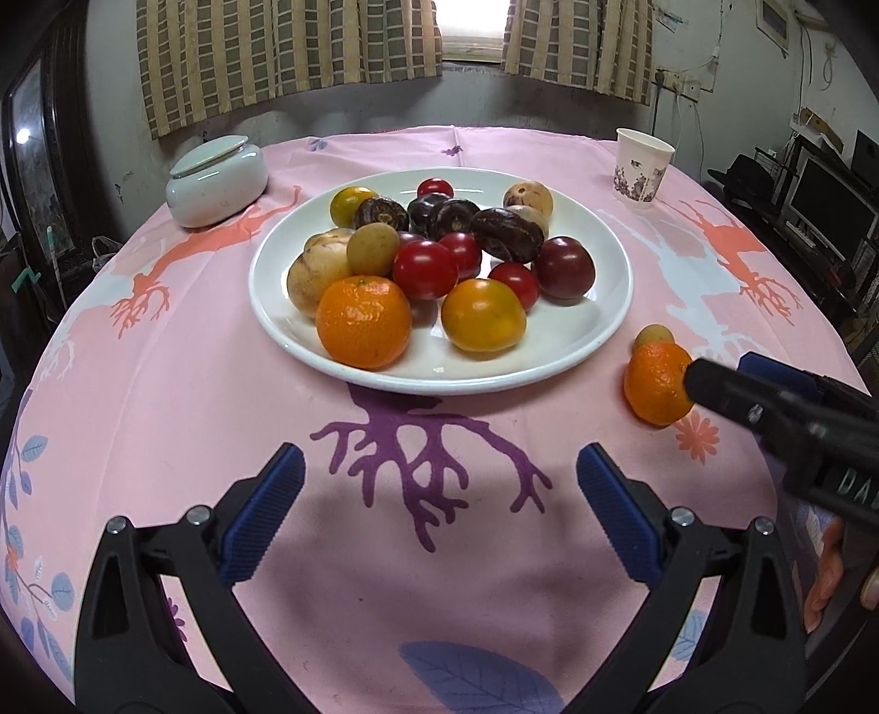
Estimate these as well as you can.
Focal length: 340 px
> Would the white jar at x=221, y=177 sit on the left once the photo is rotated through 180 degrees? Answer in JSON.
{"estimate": "no"}
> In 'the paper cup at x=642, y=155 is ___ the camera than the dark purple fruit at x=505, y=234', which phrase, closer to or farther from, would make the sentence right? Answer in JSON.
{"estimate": "farther from"}
